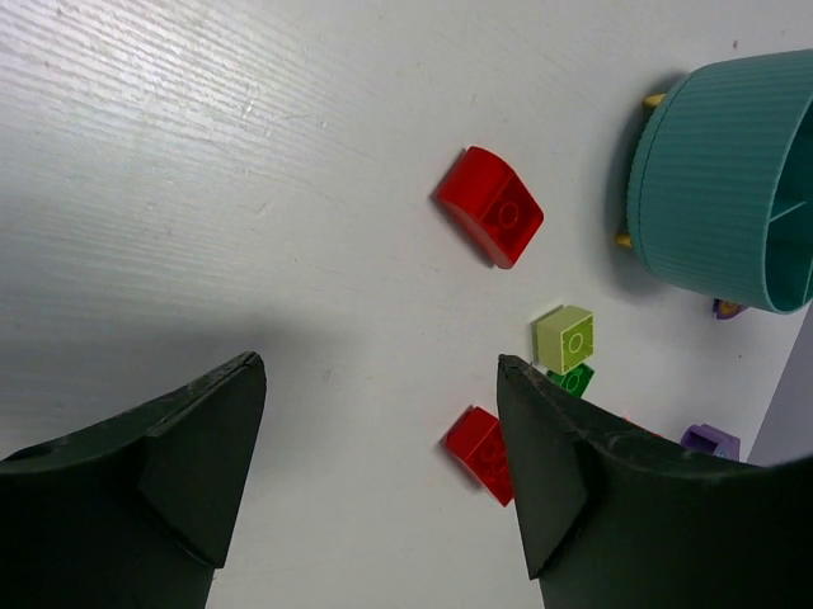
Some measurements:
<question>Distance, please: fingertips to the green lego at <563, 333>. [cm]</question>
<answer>18.3 centimetres</answer>
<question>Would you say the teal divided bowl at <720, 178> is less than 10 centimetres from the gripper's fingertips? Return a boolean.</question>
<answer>false</answer>
